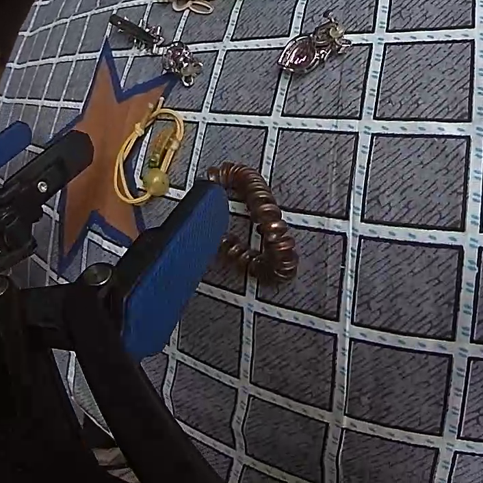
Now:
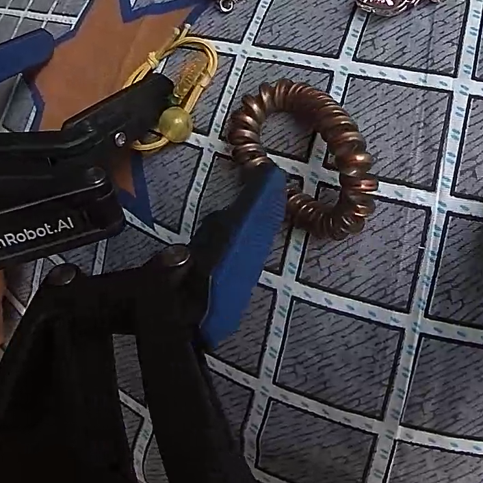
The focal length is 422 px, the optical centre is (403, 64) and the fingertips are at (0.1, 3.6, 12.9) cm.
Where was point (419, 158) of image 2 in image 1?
[334, 192]
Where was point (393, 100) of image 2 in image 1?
[313, 146]
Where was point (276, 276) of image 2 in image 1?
[241, 296]
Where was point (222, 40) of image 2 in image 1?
[188, 110]
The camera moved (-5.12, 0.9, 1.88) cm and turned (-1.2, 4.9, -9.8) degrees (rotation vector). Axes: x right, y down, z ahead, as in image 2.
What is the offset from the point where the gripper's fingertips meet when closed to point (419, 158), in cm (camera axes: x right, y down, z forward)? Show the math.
Match in image 1: (334, 192)
Lens distortion: small
Corrected for the turn = (334, 192) rotated by (1.2, -4.9, 9.8) degrees = (277, 168)
Disparity in x = 277 - 419 = -142 px
Pixels from centre = 277 - 403 = -126 px
Depth = (focal length · move right - pixels from centre · move ahead) / disparity = (422 · (-5.12) - (-126) · 1.88) / (-142) = (-2160.64 - (-236.88)) / (-142) = -1923.76 / (-142) = 13.5 cm
Right of the camera = (x - centre x) · depth / focal length = (419 - 403) · 13.5 / 422 = 0.5 cm
Down from the camera = (y - centre y) · depth / focal length = (158 - 64) · 13.5 / 422 = 3.0 cm
From the fingertips = (right, down, depth) - fingertips = (0.5, 3.0, 13.5) - (0.1, 3.6, 12.9) = (0.4, -0.6, 0.6) cm
Between the fingers? maybe
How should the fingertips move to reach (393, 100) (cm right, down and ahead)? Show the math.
Match in image 1: (313, 146)
Lens distortion: small
Corrected for the turn = (313, 146) rotated by (1.2, -4.9, 9.8) degrees = (263, 119)
Disparity in x = 263 - 393 = -130 px
Pixels from centre = 263 - 403 = -140 px
Depth = (focal length · move right - pixels from centre · move ahead) / disparity = (422 · (-5.12) - (-140) · 1.88) / (-130) = (-2160.64 - (-263.2)) / (-130) = -1897.44 / (-130) = 14.6 cm
Right of the camera = (x - centre x) · depth / focal length = (393 - 403) · 14.6 / 422 = -0.3 cm
Down from the camera = (y - centre y) · depth / focal length = (100 - 64) · 14.6 / 422 = 1.2 cm
From the fingertips = (right, down, depth) - fingertips = (-0.3, 1.2, 14.6) - (0.1, 3.6, 12.9) = (-0.4, -2.4, 1.7) cm
Between the fingers? no
